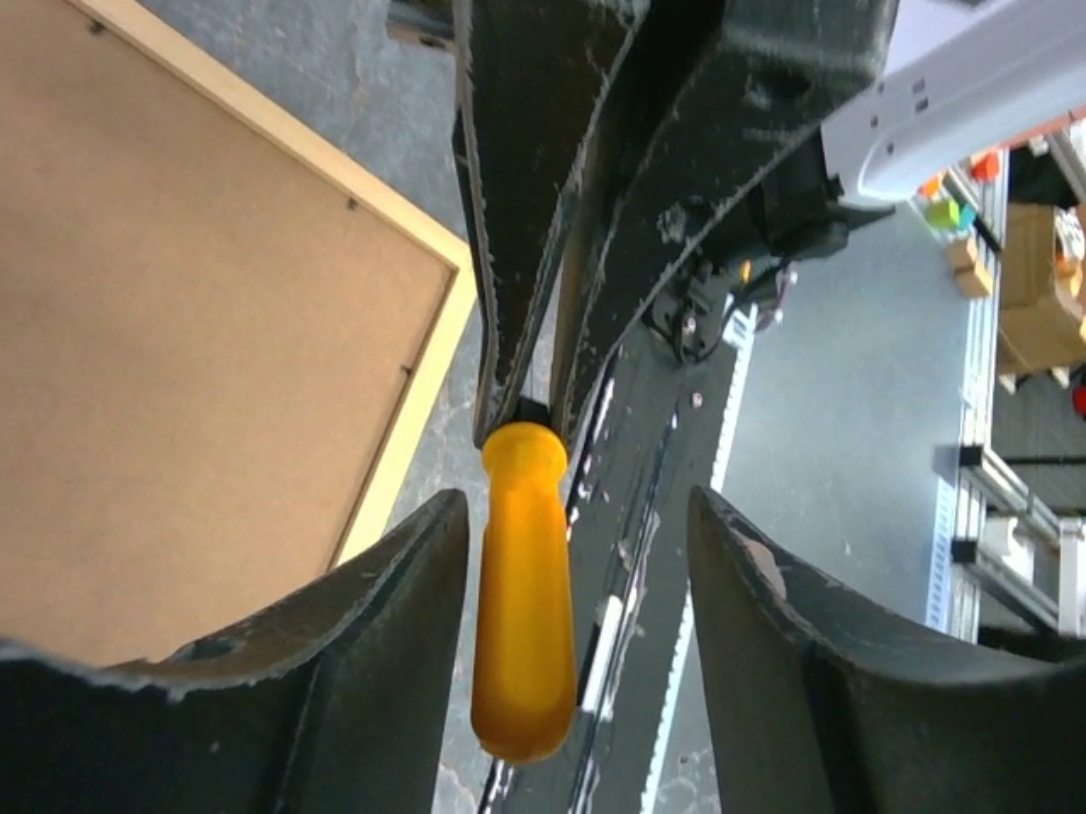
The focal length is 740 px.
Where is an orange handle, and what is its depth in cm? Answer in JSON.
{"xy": [525, 594], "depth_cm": 12.1}
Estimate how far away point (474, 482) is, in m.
0.41
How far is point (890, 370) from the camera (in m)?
0.74
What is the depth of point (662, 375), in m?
0.52
